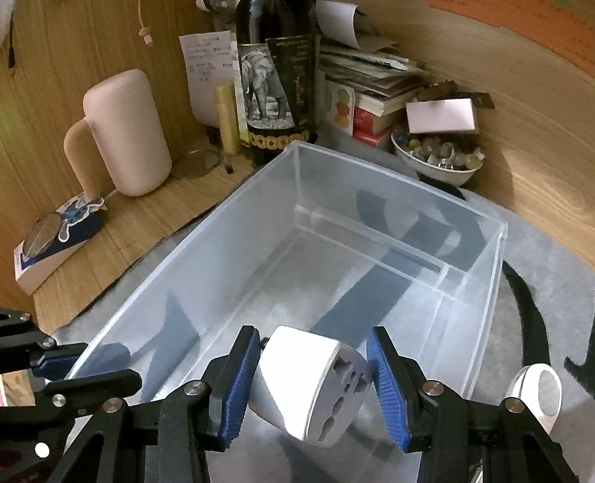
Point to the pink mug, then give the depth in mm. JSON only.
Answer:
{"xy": [128, 131], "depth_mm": 257}

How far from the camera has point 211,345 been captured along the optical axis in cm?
18.3

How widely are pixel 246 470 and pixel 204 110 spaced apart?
41.8 centimetres

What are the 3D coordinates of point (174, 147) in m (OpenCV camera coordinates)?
(-0.182, -0.141, 0.377)

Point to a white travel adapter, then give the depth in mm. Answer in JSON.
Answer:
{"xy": [312, 391], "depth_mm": 77}

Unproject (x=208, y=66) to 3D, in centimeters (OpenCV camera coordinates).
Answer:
(-11.9, -23.4, 31.1)

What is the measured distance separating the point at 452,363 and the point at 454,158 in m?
0.208

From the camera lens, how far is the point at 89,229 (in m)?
0.272

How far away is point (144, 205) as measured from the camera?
0.311 metres

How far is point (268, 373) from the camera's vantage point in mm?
89

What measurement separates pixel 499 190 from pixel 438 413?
1.132 feet

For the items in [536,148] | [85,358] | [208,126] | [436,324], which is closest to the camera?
[85,358]

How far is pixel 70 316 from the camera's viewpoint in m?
0.209

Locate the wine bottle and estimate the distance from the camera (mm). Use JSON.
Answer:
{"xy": [278, 67], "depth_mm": 210}

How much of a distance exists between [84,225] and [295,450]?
0.315m

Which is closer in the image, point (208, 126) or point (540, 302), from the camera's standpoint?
point (540, 302)

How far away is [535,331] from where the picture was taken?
0.167 metres

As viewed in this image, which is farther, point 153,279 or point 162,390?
point 162,390

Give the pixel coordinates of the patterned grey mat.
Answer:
(594, 329)

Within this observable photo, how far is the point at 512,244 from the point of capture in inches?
8.93

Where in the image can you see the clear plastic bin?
(392, 237)

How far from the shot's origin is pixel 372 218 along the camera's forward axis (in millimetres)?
210
